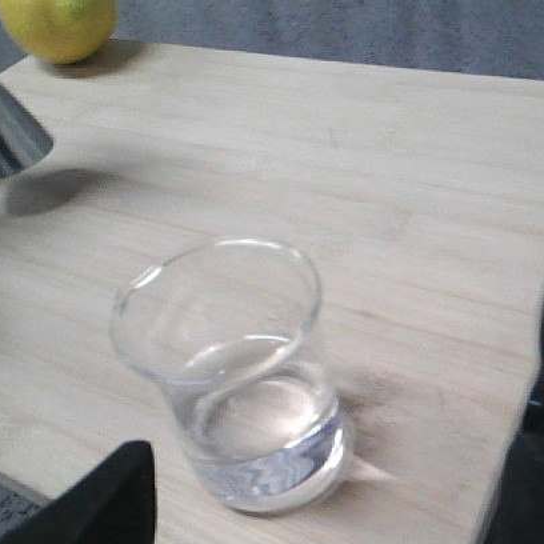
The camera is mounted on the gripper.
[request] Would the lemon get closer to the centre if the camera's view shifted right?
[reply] No
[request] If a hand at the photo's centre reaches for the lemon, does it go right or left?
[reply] Left
